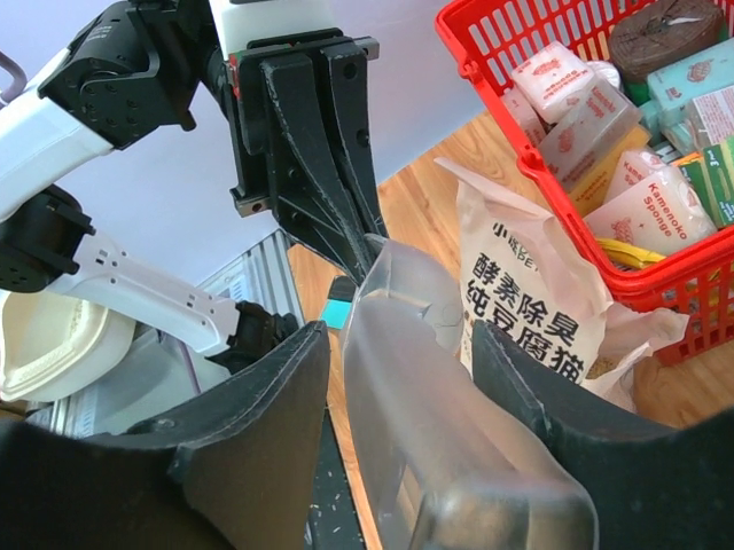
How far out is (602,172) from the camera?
519 millimetres

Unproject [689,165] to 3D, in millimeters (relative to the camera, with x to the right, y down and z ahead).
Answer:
(305, -103, 440)

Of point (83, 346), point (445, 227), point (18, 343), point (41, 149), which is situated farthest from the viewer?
point (18, 343)

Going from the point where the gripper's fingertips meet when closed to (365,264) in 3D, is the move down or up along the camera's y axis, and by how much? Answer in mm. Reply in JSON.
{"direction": "up", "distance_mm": 23}

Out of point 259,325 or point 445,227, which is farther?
point 445,227

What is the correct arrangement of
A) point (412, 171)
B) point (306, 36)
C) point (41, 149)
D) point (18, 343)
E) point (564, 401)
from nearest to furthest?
point (564, 401) → point (306, 36) → point (41, 149) → point (412, 171) → point (18, 343)

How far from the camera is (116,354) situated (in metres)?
0.946

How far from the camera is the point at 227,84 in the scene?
0.236 metres

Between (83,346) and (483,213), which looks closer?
(483,213)

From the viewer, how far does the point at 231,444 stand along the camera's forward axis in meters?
0.066

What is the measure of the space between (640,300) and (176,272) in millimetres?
840

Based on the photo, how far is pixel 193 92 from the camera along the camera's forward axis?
0.315m

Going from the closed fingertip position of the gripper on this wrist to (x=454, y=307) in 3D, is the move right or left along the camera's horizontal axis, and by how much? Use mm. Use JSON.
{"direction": "right", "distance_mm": 30}

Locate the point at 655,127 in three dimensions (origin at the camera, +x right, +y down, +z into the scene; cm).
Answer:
(33.6, -17.2, 54.7)

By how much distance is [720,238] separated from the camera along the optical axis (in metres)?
0.275

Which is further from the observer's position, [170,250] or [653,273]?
[170,250]

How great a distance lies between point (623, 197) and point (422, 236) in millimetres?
346

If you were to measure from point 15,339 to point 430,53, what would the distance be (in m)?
0.916

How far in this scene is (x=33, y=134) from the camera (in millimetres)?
347

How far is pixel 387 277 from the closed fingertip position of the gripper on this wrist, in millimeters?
42

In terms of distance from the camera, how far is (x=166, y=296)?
559 mm

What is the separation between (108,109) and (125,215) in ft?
1.896

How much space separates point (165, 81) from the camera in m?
0.297

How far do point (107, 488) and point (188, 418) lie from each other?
33mm

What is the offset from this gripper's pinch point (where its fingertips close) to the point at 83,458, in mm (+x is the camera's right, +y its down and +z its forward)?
(-28, -2, -107)

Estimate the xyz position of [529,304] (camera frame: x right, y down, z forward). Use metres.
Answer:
(0.126, 0.023, 0.373)

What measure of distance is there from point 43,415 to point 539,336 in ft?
3.489
